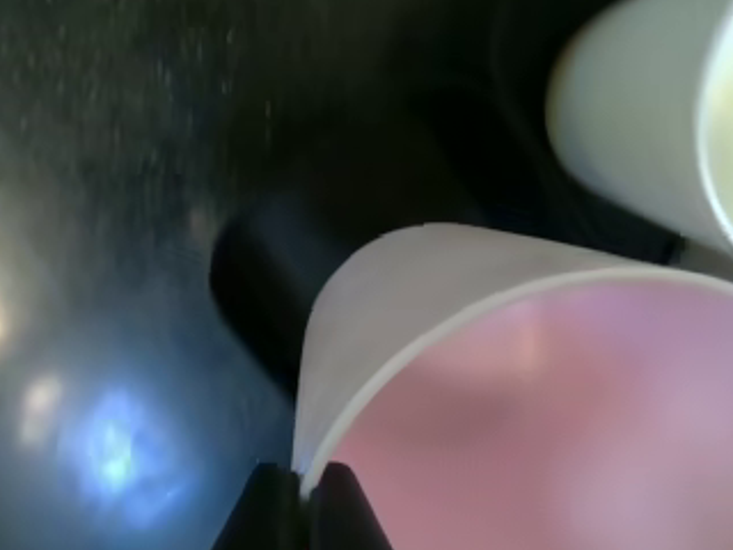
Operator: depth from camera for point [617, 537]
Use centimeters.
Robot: Roughly 14.2 cm
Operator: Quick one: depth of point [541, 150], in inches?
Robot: Roughly 9.8 in
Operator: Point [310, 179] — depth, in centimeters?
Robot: Roughly 22.9 cm
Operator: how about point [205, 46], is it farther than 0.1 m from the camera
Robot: Yes
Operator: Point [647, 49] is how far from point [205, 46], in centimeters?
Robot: Roughly 11.6 cm
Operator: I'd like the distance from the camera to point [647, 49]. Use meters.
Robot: Roughly 0.189 m
